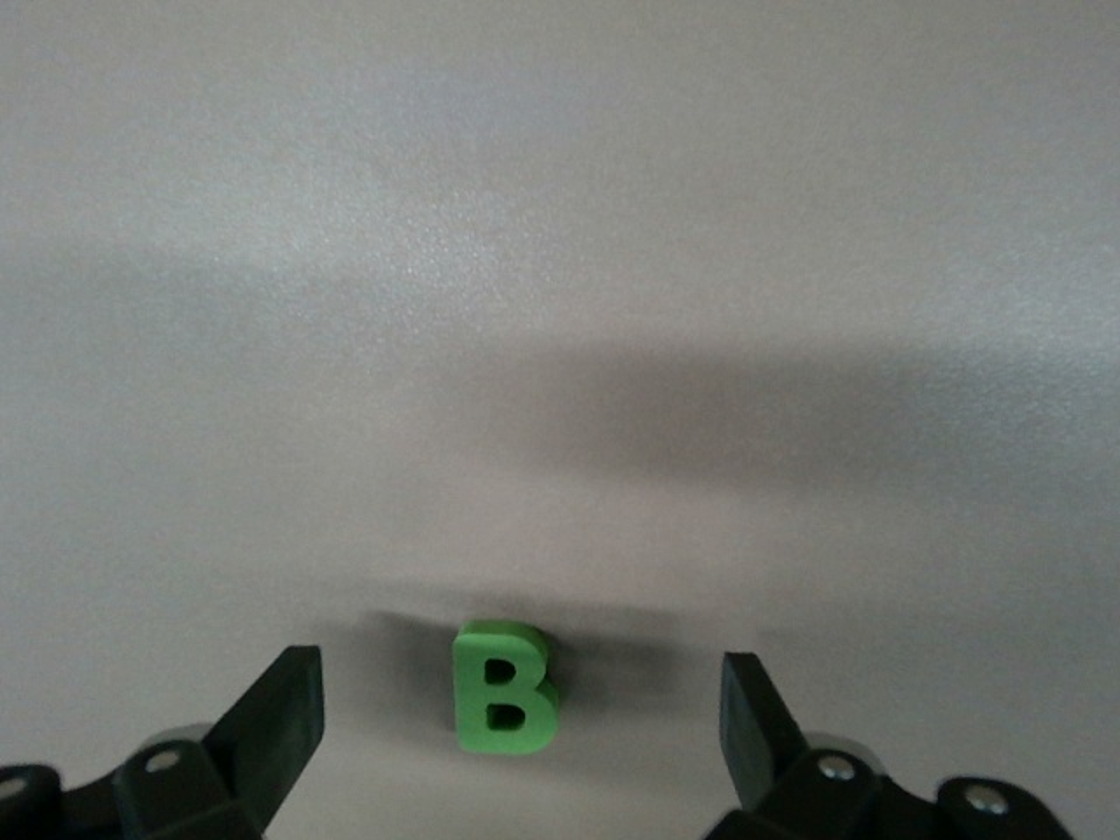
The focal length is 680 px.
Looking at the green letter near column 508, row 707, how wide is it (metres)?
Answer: 0.023
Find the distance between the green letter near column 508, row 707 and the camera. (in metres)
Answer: 0.168
